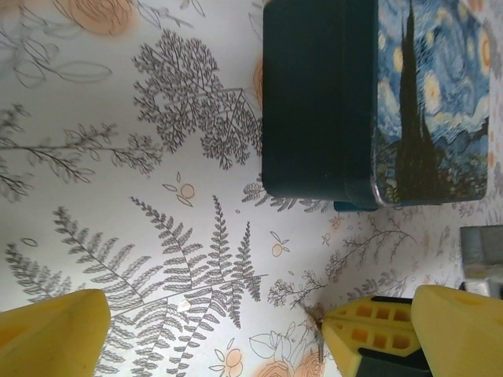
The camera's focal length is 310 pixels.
1. What two moves in the plane normal to the approach direction would put the TCP in line with the swirl-painted box at (376, 84)? Report lengths in inches. Reply in plain English.
The alignment correction needed for the swirl-painted box at (376, 84) in the gripper's frame is 2.0 in to the right and 2.2 in up.
2. If the end effector travels 4.6 in straight along where it's pointed, does it stop short of the swirl-painted box at (376, 84)?
no
